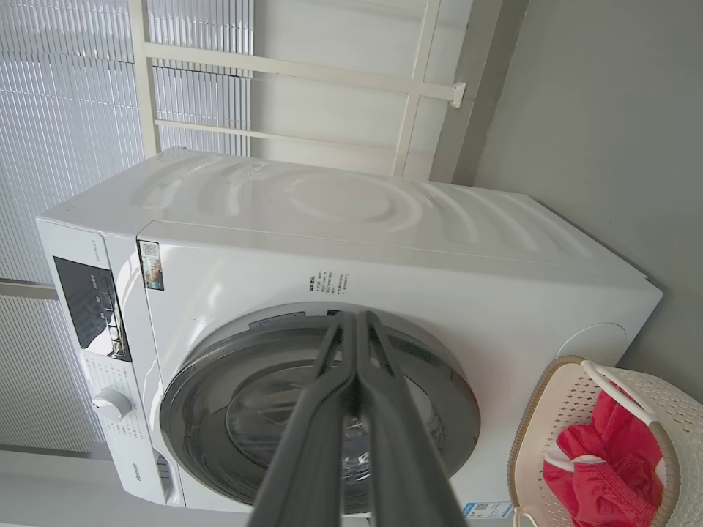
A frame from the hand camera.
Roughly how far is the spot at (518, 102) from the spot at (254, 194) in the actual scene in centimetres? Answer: 74.6
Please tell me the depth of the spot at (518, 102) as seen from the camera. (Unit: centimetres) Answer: 91.4
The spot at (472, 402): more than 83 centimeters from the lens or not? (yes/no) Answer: No
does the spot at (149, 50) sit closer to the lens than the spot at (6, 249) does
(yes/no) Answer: Yes
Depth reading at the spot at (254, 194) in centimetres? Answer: 56.1
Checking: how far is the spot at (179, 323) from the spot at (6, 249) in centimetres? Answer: 146.0
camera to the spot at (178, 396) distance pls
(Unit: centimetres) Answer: 45.7
